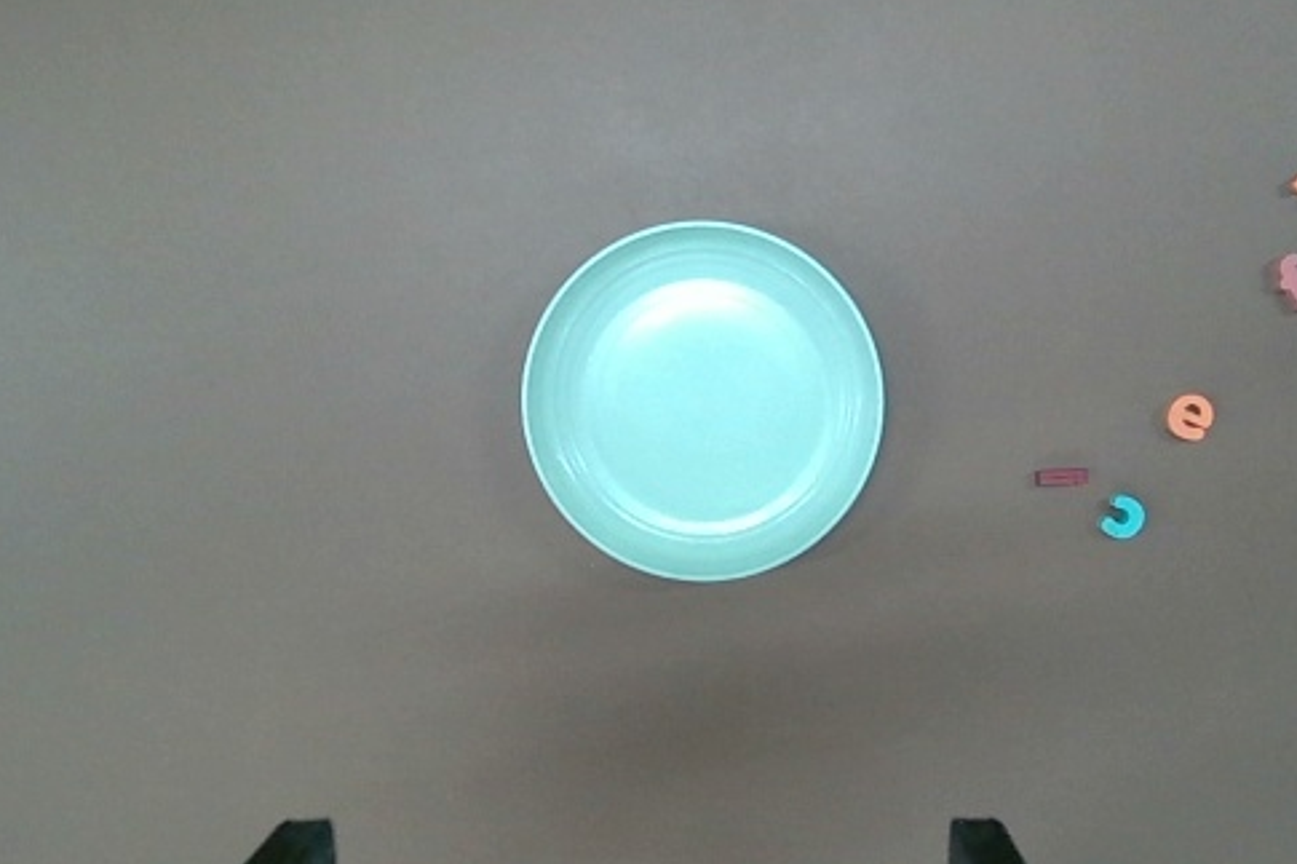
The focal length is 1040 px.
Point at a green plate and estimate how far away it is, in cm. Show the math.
Pixel: (699, 365)
Endpoints: (575, 274), (829, 528)
Span in the image = √((829 − 575)² + (528 − 274)²) = 359 px
True span ≈ 19.7 cm
Depth = focal length × true span ÷ span in the image = 1040 × 19.7 ÷ 359 = 57.1 cm
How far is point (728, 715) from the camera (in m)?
0.61
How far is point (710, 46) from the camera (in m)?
0.56
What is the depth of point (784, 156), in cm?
57.2
